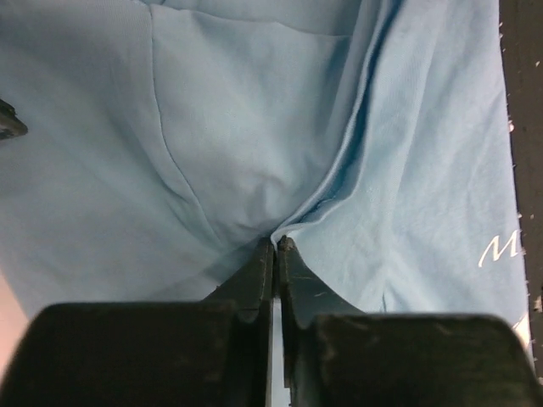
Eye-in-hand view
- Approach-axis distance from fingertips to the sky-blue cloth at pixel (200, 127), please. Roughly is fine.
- About 2 centimeters.
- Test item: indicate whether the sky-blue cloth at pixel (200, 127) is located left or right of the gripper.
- Left.
